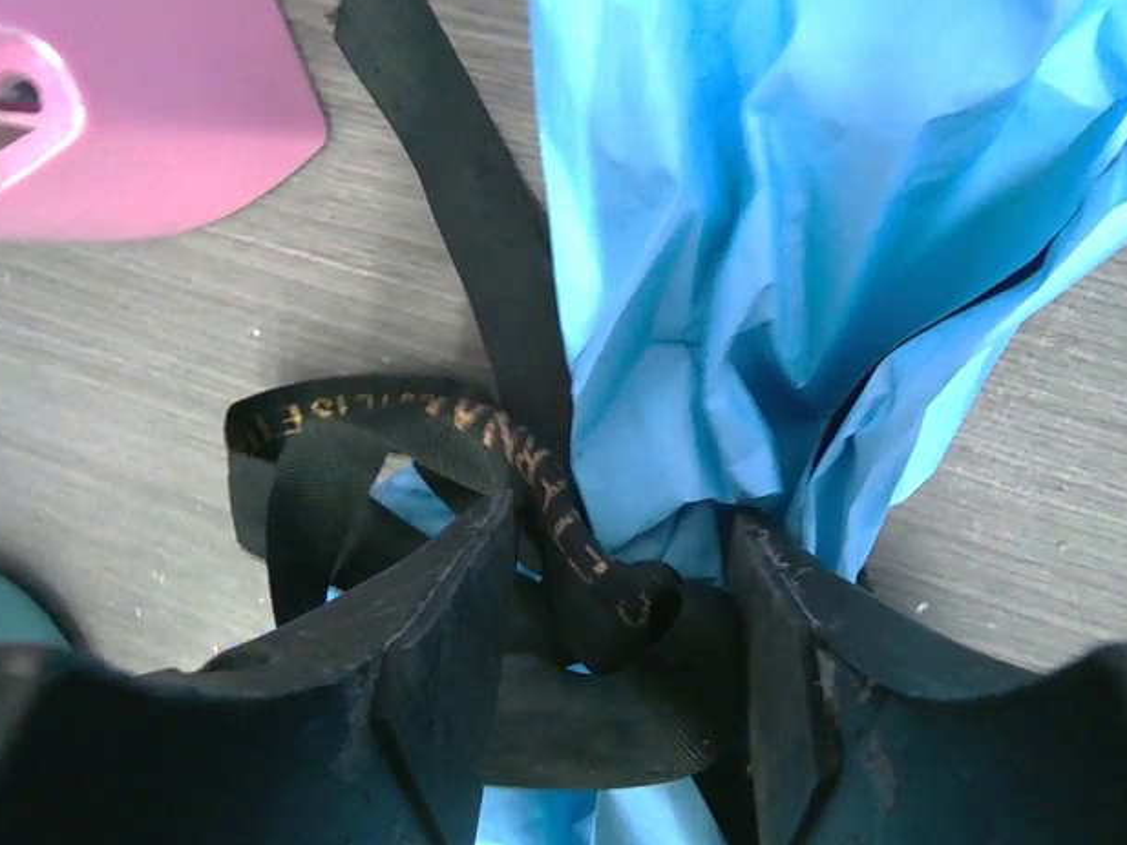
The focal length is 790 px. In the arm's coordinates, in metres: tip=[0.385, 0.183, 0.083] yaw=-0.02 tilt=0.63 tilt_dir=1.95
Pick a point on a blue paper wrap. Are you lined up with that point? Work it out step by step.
Blue paper wrap: pixel (832, 148)
Spot straight below the gripper: (618, 515)
Offset right in the picture ≈ 0.036 m
Offset up in the picture ≈ 0.066 m
Picture right, in the arm's axes = (cos(yaw), sin(yaw)) = (cos(-0.02), sin(-0.02)) = (1.000, -0.020)
Picture up, in the arm's axes = (-sin(yaw), cos(yaw)) = (0.020, 1.000)
Move = offset right × picture right + offset up × picture up = 0.036 × (1.000, -0.020) + 0.066 × (0.020, 1.000) = (0.037, 0.065) m
Target = tip + move = (0.385, 0.183) + (0.037, 0.065) = (0.422, 0.248) m
Distance to move = √(0.037² + 0.065²) = 0.075 m
Lined up (within 0.02 m)? 0.075 ≥ 0.02, so no
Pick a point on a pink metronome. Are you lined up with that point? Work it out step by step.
Pink metronome: pixel (84, 114)
Spot straight below the gripper: (618, 515)
Offset right in the picture ≈ -0.108 m
Offset up in the picture ≈ 0.074 m
Picture right, in the arm's axes = (cos(yaw), sin(yaw)) = (cos(-0.02), sin(-0.02)) = (1.000, -0.020)
Picture up, in the arm's axes = (-sin(yaw), cos(yaw)) = (0.020, 1.000)
Move = offset right × picture right + offset up × picture up = -0.108 × (1.000, -0.020) + 0.074 × (0.020, 1.000) = (-0.107, 0.076) m
Target = tip + move = (0.385, 0.183) + (-0.107, 0.076) = (0.278, 0.259) m
Distance to move = √((-0.107)² + 0.076²) = 0.131 m
Lined up (within 0.02 m)? 0.131 ≥ 0.02, so no
